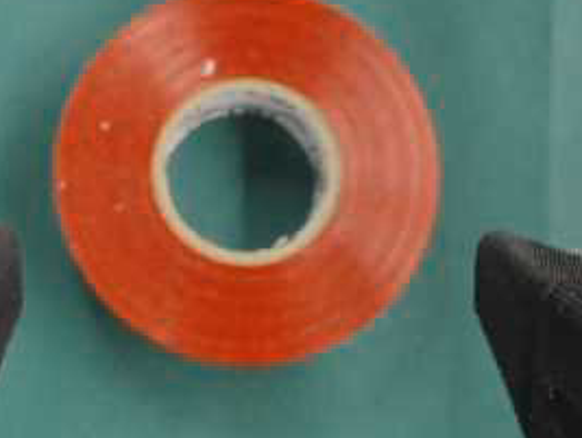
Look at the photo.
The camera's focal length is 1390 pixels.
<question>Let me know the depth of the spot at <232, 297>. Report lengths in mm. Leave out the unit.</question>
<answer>263</answer>
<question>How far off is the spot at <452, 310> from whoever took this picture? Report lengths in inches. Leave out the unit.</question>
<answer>11.3</answer>
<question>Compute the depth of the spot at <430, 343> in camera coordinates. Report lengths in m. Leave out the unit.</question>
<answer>0.285</answer>
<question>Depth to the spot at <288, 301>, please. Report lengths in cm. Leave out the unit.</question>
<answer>26.4</answer>
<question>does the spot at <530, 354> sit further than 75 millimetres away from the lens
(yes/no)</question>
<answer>yes</answer>
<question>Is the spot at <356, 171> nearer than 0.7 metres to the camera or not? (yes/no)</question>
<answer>yes</answer>
